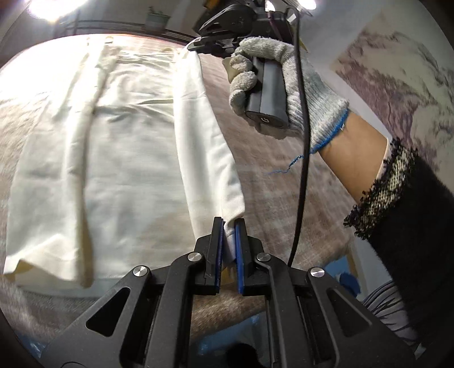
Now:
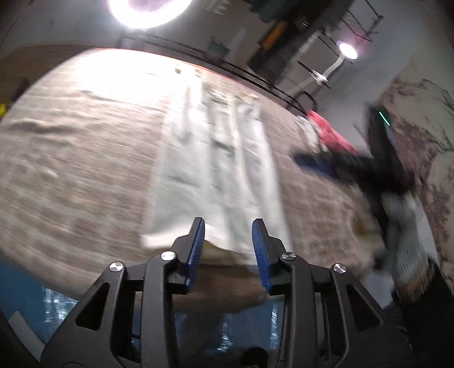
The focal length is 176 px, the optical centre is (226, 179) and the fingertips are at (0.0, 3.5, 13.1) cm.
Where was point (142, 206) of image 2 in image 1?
[5, 219]
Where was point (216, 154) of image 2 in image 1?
[94, 124]
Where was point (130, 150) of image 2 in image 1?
[7, 150]
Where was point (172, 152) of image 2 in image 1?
[37, 138]
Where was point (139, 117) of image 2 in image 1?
[25, 109]
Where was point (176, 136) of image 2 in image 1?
[48, 115]
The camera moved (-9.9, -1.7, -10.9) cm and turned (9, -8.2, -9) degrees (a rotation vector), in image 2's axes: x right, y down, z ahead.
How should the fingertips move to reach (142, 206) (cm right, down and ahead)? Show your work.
In image 1: (5, 219)
Lens distortion: too large to triangulate
Estimated depth ≈ 18.4 cm
Right of the camera ≈ -9.7 cm
Down from the camera ≈ 3.1 cm
Offset = (right, down, depth) - fingertips = (-9.7, 3.1, 18.4) - (0.0, 3.5, 13.1) = (-9.7, -0.4, 5.3) cm
Is that point where the fingertips would close? no
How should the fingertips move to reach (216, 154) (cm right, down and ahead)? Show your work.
In image 1: (94, 124)
Lens distortion: too large to triangulate
Estimated depth ≈ 28.5 cm
Right of the camera = (x - centre x) · depth / focal length = (216 - 226) · 28.5 / 176 = -1.6 cm
Down from the camera = (y - centre y) · depth / focal length = (154 - 179) · 28.5 / 176 = -4.0 cm
Offset = (right, down, depth) - fingertips = (-1.6, -4.0, 28.5) - (0.0, 3.5, 13.1) = (-1.6, -7.5, 15.4) cm
Is that point where the fingertips would close? no
